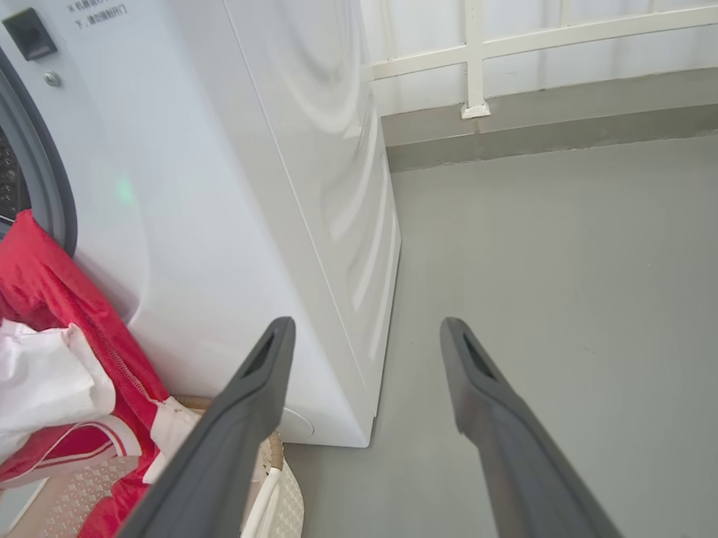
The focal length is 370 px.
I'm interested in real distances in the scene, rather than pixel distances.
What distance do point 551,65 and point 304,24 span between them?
1.028 meters

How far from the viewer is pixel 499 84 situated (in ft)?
3.696

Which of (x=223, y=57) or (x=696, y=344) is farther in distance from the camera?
(x=696, y=344)

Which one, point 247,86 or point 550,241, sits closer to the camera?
point 247,86

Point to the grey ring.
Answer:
(48, 189)

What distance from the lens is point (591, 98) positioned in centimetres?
99.0

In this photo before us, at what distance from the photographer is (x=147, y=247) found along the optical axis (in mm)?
261

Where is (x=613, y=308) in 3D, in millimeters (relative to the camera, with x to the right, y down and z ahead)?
(375, 58, 539)

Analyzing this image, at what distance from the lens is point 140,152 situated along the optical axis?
212 mm

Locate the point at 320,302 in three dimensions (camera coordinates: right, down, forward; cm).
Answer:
(-3.3, 2.9, 31.3)

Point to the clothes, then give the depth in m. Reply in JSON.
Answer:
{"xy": [37, 298], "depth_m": 0.307}

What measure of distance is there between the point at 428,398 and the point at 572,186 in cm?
60.7

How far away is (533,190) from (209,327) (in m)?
0.770

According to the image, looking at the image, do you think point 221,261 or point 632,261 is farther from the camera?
point 632,261

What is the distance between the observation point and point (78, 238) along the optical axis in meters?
0.299

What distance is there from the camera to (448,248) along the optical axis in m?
0.736

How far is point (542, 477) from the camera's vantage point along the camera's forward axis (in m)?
0.058

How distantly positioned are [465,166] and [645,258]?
1.677ft

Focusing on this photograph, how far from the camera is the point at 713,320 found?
48.4cm
